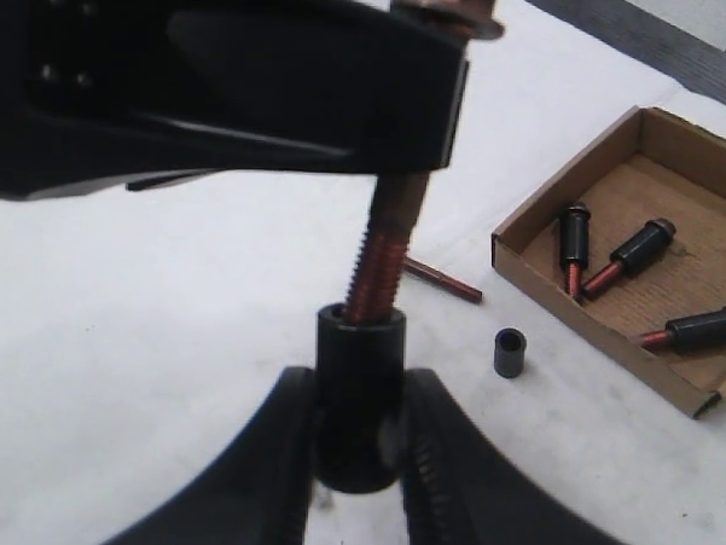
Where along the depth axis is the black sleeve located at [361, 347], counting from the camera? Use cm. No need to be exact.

11 cm

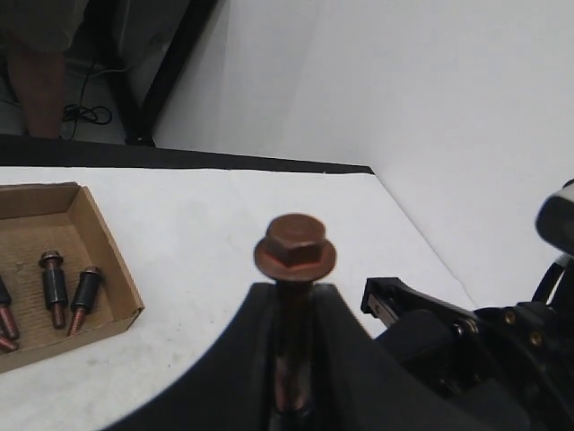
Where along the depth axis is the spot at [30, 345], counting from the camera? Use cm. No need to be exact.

37 cm

